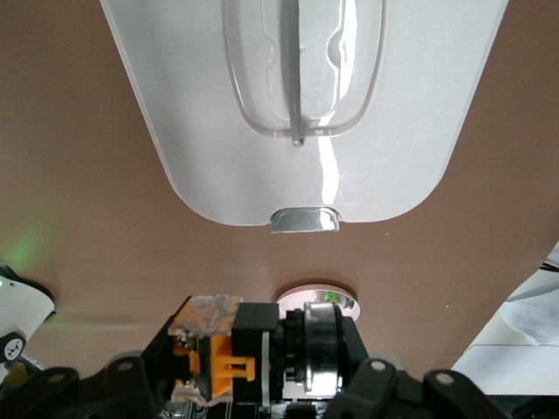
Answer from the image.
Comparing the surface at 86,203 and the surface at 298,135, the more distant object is the surface at 86,203.
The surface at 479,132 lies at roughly 42.4 cm from the camera.
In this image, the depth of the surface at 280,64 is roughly 22.4 cm.
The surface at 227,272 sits 64.5 cm from the camera.
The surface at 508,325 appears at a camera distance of 79.3 cm.
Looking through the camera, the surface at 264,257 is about 61.1 cm away.
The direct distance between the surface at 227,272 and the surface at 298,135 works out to 45.1 cm.
